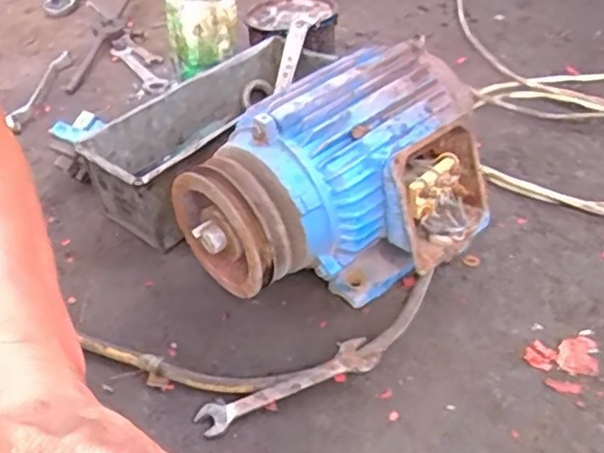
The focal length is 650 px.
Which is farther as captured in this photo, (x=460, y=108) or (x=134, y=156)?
(x=134, y=156)

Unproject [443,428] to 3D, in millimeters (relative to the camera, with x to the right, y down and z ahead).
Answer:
(110, 158, 514)

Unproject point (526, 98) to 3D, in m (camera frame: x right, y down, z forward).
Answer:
(0.306, -0.174, 0.897)

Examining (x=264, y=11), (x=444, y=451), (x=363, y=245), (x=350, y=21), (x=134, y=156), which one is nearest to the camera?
(x=444, y=451)

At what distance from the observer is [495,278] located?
24.82 inches

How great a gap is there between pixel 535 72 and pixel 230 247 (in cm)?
58.1

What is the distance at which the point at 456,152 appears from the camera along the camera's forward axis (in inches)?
22.25

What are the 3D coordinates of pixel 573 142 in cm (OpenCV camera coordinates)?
(33.3, -10.2, 80.9)

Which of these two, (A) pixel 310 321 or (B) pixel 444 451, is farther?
(A) pixel 310 321

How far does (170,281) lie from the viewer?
25.18 inches

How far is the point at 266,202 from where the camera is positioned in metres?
0.515

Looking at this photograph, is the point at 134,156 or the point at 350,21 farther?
the point at 350,21

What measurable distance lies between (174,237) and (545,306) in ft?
1.206

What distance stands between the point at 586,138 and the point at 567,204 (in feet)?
0.467

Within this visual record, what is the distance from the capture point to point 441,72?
2.063 ft

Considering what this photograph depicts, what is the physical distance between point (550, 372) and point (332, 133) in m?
0.271

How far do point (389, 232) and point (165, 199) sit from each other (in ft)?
0.727

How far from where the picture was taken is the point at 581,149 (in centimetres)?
79.4

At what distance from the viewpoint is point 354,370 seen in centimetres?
52.9

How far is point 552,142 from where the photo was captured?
2.663 ft

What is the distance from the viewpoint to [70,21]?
1.169m

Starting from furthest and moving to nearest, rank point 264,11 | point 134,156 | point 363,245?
point 264,11 > point 134,156 > point 363,245

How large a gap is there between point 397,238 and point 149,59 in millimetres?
617
